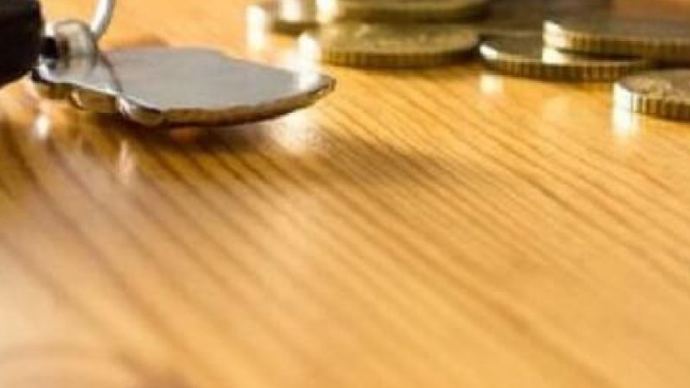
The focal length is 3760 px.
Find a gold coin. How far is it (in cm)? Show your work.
Location: (389, 45)
Opposite edges: (299, 45), (477, 45)
Span in the image = 477 - 299 = 178 px
Actual span ≈ 2.4 cm
Depth = focal length * actual span / span in the image = 3760 * 2.4 / 178 = 50.7 cm
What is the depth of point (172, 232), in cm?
41.8
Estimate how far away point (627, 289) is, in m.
0.400
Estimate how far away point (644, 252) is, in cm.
41.3
